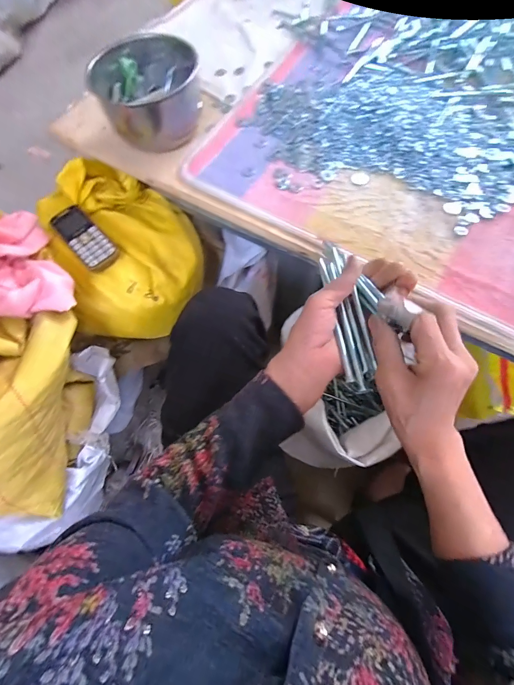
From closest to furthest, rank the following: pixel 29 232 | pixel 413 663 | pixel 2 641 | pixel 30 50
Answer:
pixel 2 641 → pixel 413 663 → pixel 29 232 → pixel 30 50

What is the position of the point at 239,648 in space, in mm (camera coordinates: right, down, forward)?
(-11, 189, 198)

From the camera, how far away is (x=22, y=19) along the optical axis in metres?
1.614

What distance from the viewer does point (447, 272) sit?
1.389 feet

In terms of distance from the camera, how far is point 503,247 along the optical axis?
17.15 inches

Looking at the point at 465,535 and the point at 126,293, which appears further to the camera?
the point at 126,293

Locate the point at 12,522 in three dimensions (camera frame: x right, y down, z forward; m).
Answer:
(-0.378, 0.278, 0.497)

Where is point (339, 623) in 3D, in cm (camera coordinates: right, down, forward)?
(6.1, 20.6, 23.6)

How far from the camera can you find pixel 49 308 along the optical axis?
1.566 feet

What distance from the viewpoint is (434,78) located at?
557mm

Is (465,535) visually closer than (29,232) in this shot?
Yes

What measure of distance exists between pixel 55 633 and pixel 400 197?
568 millimetres

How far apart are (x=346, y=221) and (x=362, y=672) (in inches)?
18.32

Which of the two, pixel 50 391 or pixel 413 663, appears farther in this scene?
pixel 50 391

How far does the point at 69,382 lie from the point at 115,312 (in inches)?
5.71

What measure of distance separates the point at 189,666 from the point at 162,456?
17.2 centimetres

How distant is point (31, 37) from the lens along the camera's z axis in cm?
167.0

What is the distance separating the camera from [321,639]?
0.709 feet

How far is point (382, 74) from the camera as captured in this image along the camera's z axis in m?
0.564

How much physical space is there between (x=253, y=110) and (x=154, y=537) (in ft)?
2.108

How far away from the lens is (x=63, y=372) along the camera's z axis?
465 millimetres

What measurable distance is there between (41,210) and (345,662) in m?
0.700

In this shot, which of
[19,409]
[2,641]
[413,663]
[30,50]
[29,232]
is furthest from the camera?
[30,50]
